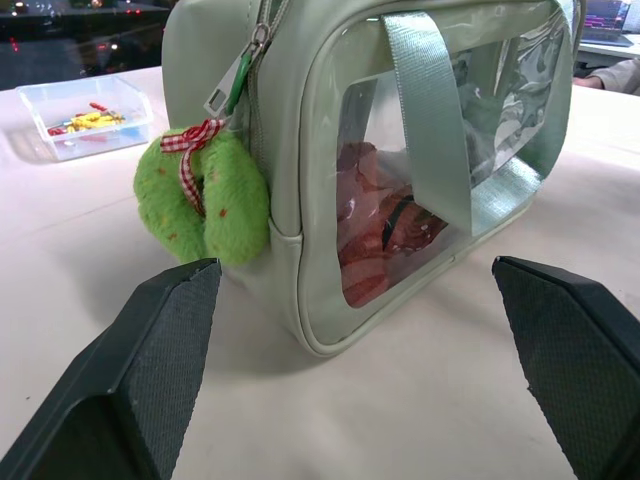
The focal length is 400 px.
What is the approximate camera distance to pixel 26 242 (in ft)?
0.874

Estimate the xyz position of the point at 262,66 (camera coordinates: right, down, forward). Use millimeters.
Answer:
(-20, -61, 136)

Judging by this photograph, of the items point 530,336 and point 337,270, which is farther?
point 337,270

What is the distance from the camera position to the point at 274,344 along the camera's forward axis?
19.7 cm

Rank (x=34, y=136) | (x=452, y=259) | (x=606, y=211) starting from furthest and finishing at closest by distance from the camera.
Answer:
(x=34, y=136)
(x=606, y=211)
(x=452, y=259)

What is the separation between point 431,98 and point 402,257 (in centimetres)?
9.1

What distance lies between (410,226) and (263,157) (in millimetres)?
97

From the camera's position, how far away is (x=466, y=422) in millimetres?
164

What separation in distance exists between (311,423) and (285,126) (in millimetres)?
120

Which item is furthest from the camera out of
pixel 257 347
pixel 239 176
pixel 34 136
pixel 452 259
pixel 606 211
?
pixel 34 136

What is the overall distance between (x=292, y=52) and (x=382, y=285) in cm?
12.3

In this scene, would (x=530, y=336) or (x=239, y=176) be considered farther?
(x=239, y=176)

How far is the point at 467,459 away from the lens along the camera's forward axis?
0.494 feet

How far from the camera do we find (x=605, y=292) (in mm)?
72

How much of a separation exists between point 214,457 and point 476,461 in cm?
10.1

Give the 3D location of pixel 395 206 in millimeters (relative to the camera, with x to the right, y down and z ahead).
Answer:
(39, -18, 203)

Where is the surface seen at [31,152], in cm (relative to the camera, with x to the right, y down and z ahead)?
(-28.7, -8.8, 38.7)

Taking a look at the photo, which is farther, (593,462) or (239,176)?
(239,176)

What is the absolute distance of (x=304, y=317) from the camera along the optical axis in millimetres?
168

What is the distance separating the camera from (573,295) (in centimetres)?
7.2

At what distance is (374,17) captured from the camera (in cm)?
13.2

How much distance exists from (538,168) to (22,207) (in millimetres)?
391

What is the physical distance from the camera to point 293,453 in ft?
0.501
